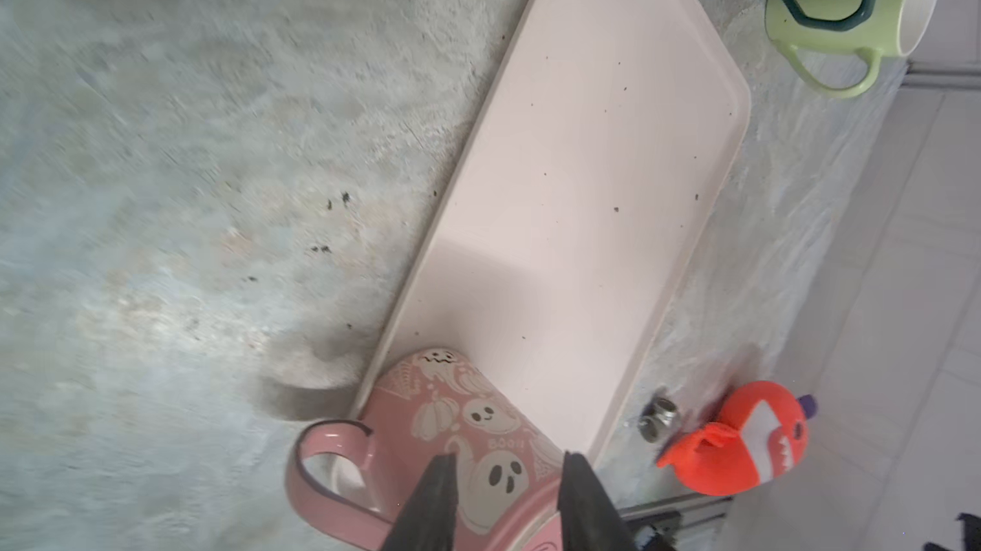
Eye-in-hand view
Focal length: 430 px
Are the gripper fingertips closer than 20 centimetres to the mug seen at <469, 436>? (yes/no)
Yes.
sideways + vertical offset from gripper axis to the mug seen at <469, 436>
1.8 centimetres to the left, then 8.8 centimetres down.
